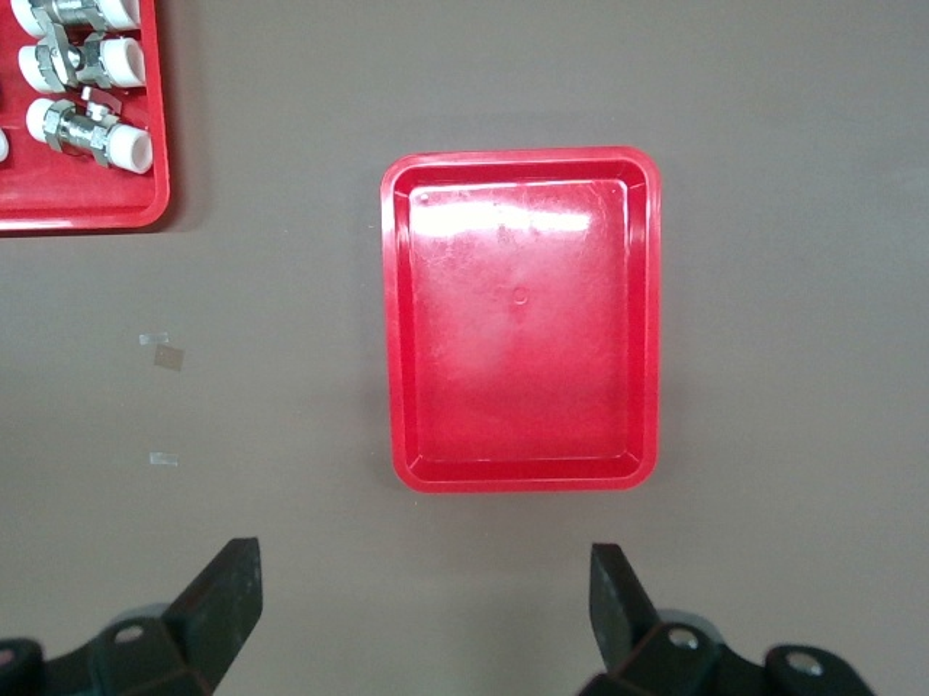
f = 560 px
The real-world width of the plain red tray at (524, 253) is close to 261 mm.
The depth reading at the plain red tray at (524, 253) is 563 mm.
